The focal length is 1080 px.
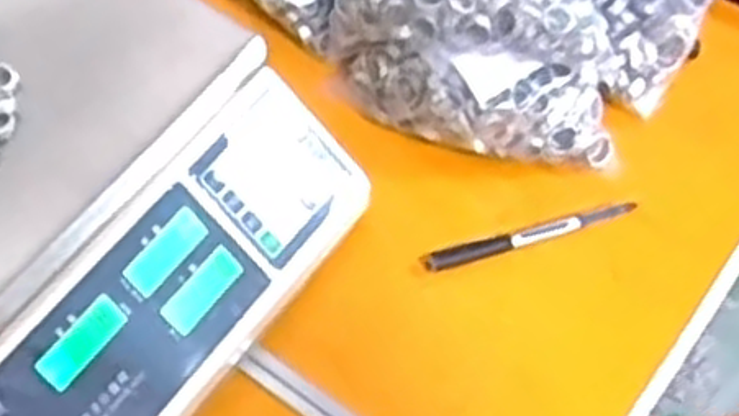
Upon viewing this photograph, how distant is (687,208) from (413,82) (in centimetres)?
21.2

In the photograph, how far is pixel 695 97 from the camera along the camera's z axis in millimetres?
800

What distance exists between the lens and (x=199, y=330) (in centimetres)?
62.1

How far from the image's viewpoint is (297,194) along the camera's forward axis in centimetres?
67.3

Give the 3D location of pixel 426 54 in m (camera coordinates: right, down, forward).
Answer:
(0.036, -0.099, 0.714)

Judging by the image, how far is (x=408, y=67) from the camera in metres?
0.725

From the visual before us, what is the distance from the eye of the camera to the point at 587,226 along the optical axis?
2.399ft

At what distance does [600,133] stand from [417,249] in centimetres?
15.1

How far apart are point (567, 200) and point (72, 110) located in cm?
33.7

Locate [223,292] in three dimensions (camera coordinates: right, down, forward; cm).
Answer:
(-8.7, 5.0, 63.3)

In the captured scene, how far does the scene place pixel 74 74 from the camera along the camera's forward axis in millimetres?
624

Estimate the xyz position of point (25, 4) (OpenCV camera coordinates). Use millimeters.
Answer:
(-208, -123, 642)

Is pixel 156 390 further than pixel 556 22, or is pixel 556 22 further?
pixel 556 22

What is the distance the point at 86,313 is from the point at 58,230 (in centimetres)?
5.0

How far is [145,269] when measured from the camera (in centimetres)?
61.1

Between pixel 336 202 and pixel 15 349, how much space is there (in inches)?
8.96

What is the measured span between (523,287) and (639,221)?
9.8cm

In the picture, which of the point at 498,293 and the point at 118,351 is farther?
the point at 498,293

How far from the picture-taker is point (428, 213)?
716 millimetres

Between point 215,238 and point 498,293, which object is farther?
point 498,293

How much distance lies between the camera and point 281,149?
0.670m
